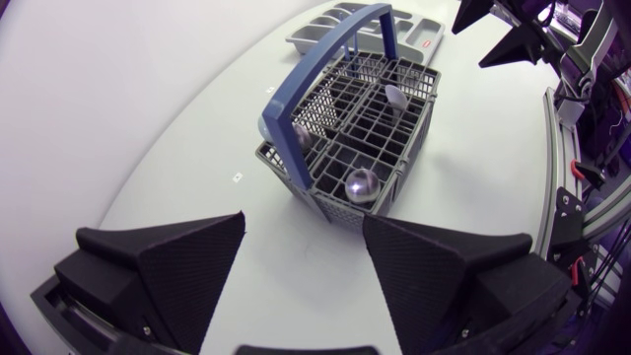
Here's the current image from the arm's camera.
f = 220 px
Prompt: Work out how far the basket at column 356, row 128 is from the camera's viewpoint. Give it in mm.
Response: 230 millimetres

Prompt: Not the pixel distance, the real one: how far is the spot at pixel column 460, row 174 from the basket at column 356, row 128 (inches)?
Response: 7.7 inches

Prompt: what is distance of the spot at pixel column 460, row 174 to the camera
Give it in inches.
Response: 11.0 inches

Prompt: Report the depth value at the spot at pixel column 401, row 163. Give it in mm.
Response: 193 millimetres

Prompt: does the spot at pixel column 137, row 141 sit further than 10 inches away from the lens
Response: yes

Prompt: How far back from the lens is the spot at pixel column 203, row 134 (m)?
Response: 0.498 metres

